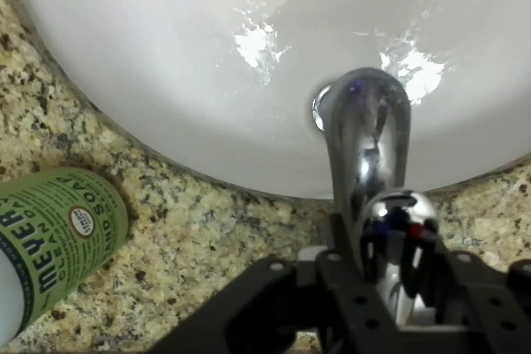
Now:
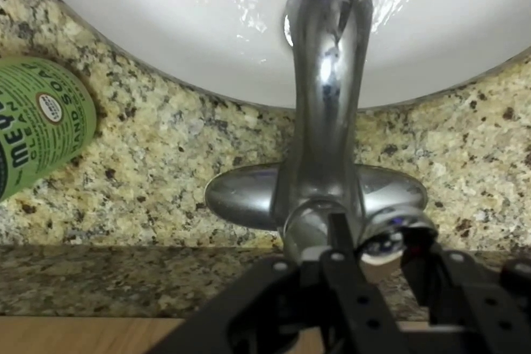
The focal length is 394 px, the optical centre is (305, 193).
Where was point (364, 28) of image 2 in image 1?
[404, 130]
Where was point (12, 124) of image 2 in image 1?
[41, 248]
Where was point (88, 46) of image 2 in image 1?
[122, 152]
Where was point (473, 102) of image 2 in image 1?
[522, 186]
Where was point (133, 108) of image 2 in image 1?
[165, 209]
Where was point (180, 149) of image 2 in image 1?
[211, 248]
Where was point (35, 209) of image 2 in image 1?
[64, 314]
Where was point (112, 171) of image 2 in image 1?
[142, 273]
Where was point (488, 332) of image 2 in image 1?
on the gripper
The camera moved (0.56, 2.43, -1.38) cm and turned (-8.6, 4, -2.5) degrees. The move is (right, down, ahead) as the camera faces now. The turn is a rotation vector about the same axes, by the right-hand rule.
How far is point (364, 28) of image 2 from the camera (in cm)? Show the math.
Match in image 1: (404, 130)
Lens distortion: small
With the camera's turn undone = (404, 130) rotated by (8.6, -4, 2.5) degrees = (382, 73)
Shift in y = 73 − 28 = 45 px
Pixels from centre = 73 − 193 = -120 px
Depth = (focal length × move down − pixels from centre × move ahead) ÷ shift = (394 × 2.43 − (-120) × (-1.38)) ÷ 45 = (957.42 − 165.6) ÷ 45 = 791.82 ÷ 45 = 17.6 cm
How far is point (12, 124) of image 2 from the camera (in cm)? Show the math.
Match in image 1: (41, 248)
Lens distortion: small
With the camera's turn undone = (41, 248) rotated by (8.6, -4, 2.5) degrees = (0, 177)
Shift in y = 177 − 124 = 53 px
Pixels from centre = 177 − 193 = -16 px
Depth = (focal length × move down − pixels from centre × move ahead) ÷ shift = (394 × 2.43 − (-16) × (-1.38)) ÷ 53 = (957.42 − 22.08) ÷ 53 = 935.34 ÷ 53 = 17.6 cm
